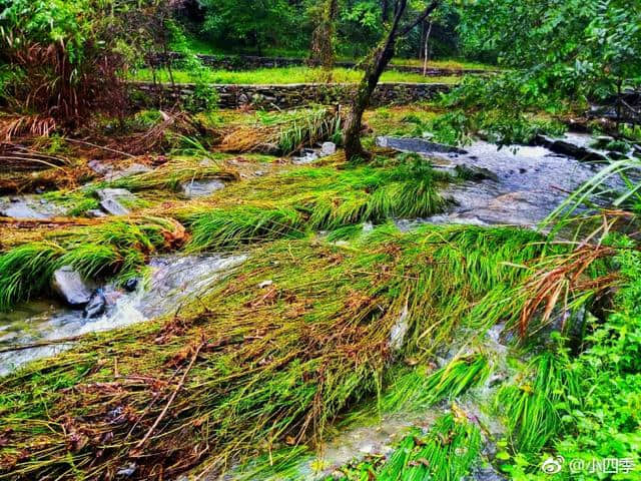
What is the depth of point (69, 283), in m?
3.008
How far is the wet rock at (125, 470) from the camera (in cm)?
170.1
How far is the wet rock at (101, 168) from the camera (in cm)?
512.9
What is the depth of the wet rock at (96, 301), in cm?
293.9
